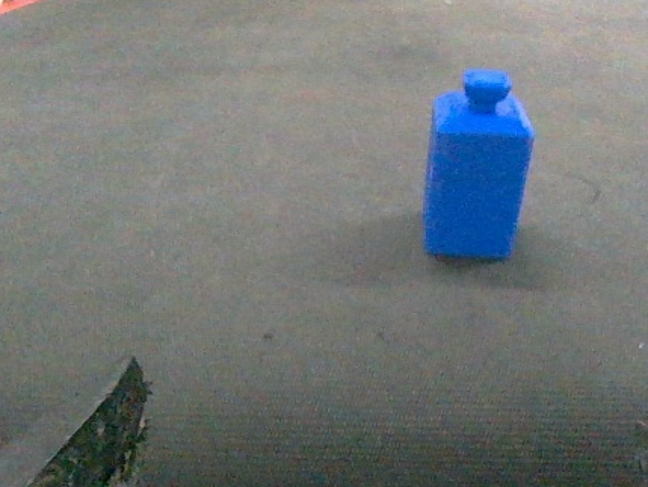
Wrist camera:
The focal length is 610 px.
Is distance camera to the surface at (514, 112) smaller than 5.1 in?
no

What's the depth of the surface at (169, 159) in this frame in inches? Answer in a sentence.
From the viewpoint of this photo, the surface at (169, 159) is 16.7 in away.

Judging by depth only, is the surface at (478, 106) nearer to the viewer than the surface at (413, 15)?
yes

